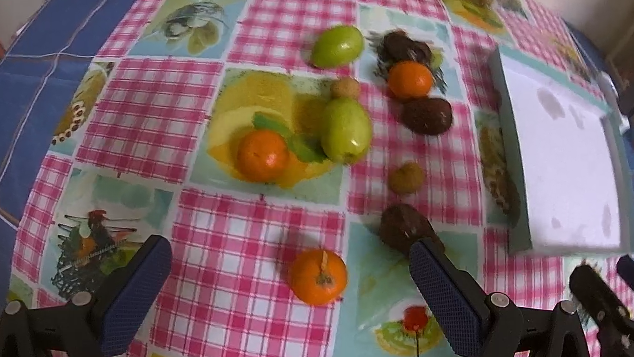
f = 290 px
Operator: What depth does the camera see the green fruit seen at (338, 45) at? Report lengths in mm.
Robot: about 231 mm
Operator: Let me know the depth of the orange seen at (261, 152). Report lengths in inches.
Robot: about 7.4 in
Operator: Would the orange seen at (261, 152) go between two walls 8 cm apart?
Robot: yes
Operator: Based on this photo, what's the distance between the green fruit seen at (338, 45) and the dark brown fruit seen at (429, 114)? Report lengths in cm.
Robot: about 9.6 cm
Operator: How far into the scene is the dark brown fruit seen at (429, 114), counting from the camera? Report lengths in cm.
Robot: about 20.7 cm
